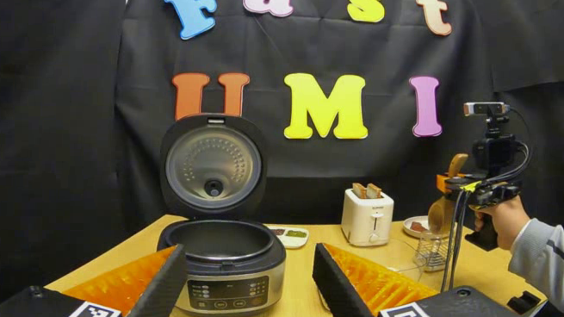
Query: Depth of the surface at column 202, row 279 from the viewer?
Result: Roughly 0.352 m.
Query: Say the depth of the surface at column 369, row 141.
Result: It's about 1.085 m away.
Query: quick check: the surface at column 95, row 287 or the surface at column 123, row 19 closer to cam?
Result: The surface at column 95, row 287 sits closer.
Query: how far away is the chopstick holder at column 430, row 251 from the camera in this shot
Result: Estimated at 0.562 m.
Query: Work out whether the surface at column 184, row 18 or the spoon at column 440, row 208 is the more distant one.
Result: I'd go with the surface at column 184, row 18.
